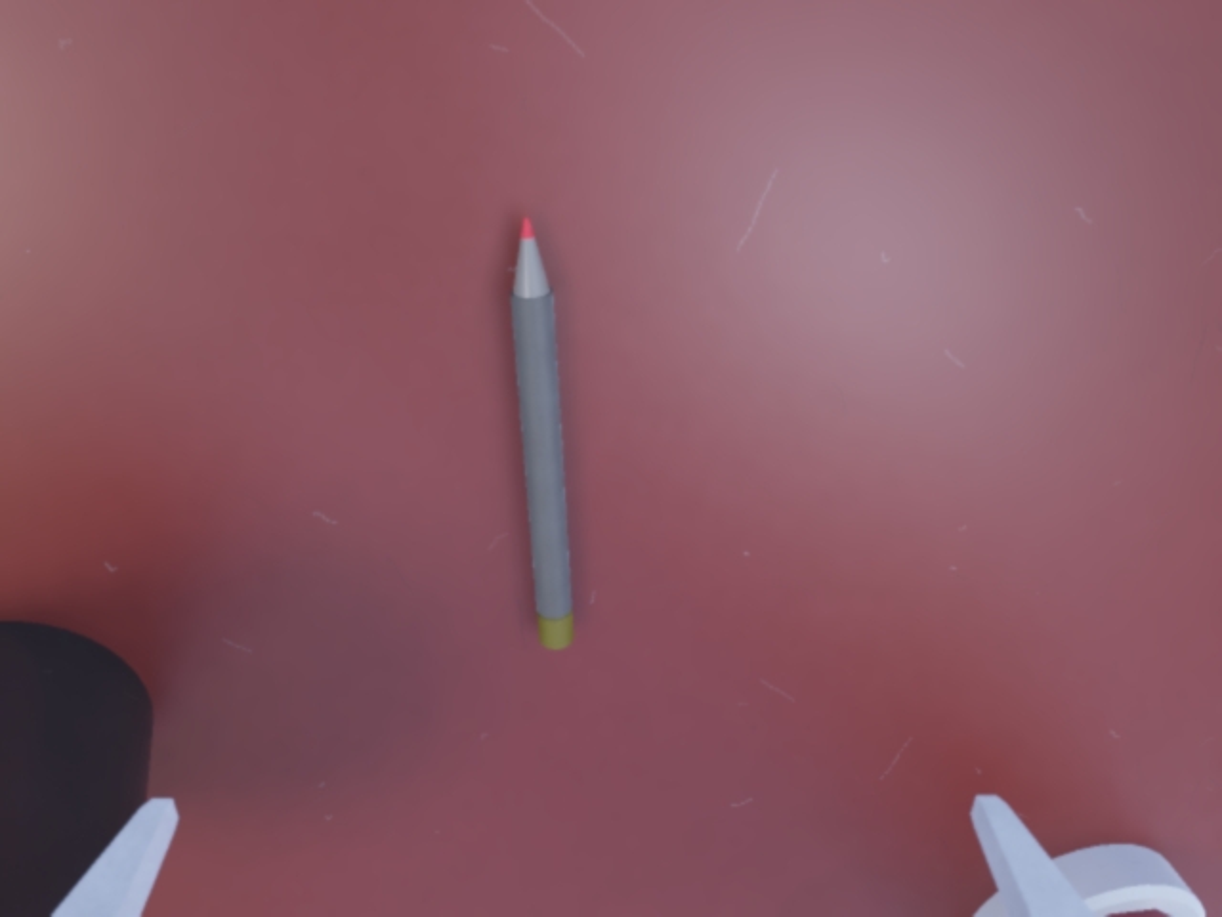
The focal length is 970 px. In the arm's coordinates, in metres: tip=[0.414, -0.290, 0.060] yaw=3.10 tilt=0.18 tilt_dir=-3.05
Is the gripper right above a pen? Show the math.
Pen: pixel (543, 442)
Spot straight below the gripper: (491, 391)
Offset right in the picture ~ 0.010 m
Offset up in the picture ~ -0.010 m
Picture right, in the arm's axes = (cos(yaw), sin(yaw)) = (cos(3.10), sin(3.10)) = (-0.999, 0.042)
Picture up, in the arm's axes = (-sin(yaw), cos(yaw)) = (-0.042, -0.999)
Move = offset right * picture right + offset up * picture up = 0.010 * (-0.999, 0.042) + (-0.010) * (-0.042, -0.999) = (-0.010, 0.010) m
New position = tip + move = (0.414, -0.290) + (-0.010, 0.010) = (0.404, -0.280) m
Length of the move = sqrt((-0.010)**2 + 0.010**2) = 0.014 m
Lined up (within 0.02 m)? 0.014 < 0.02, so yes
